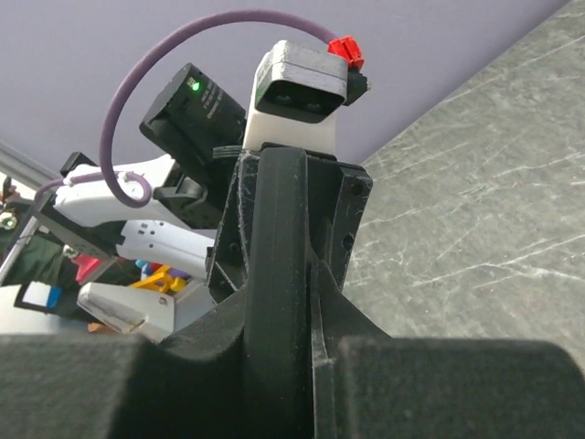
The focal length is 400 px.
### the spot at x=225, y=235 further from lens than the spot at x=572, y=194
(1) Yes
(2) No
(2)

### Not the pixel distance, the real one: how far is the spot at x=452, y=160 from the spot at x=564, y=290?
(1) 28.0 cm
(2) 287.2 cm
(3) 132.2 cm
(4) 60.8 cm
(1)

### From where the camera is, is the spot at x=452, y=160 the more distant one compared to the spot at x=563, y=252?
(1) Yes
(2) No
(1)

